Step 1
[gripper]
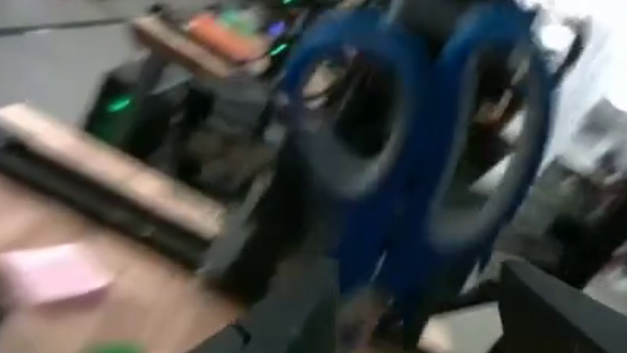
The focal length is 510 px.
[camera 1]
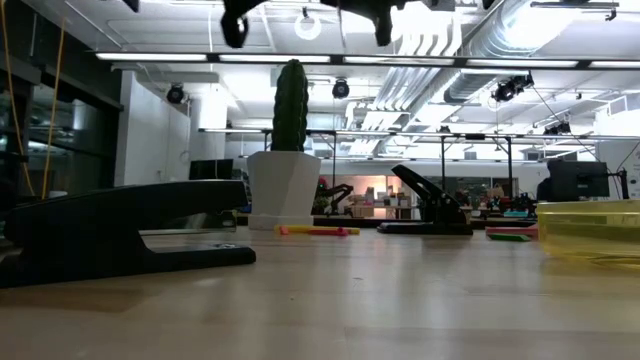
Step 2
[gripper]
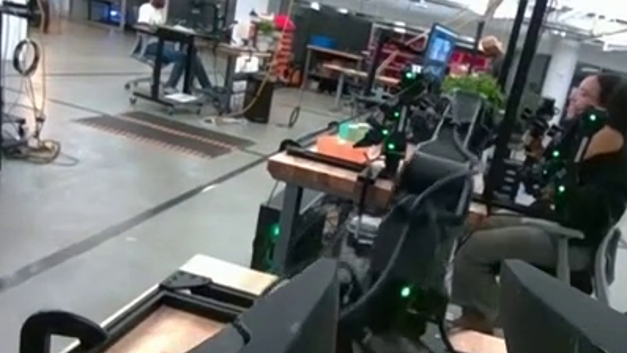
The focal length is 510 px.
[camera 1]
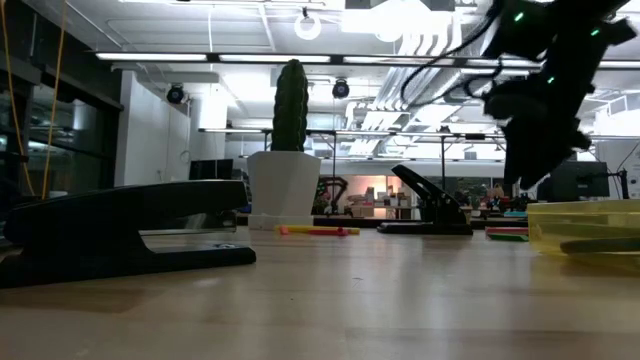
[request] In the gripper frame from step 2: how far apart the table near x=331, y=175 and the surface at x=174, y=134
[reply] I'd say 383.0 cm.
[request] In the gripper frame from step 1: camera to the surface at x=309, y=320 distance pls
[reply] It's roughly 7.7 cm from the lens.
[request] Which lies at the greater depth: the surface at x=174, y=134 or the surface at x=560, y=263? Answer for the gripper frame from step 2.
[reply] It's the surface at x=174, y=134.
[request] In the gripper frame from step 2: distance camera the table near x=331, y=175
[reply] Depth: 181.8 cm.
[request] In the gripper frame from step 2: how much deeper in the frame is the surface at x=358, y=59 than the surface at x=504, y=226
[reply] by 363.4 cm
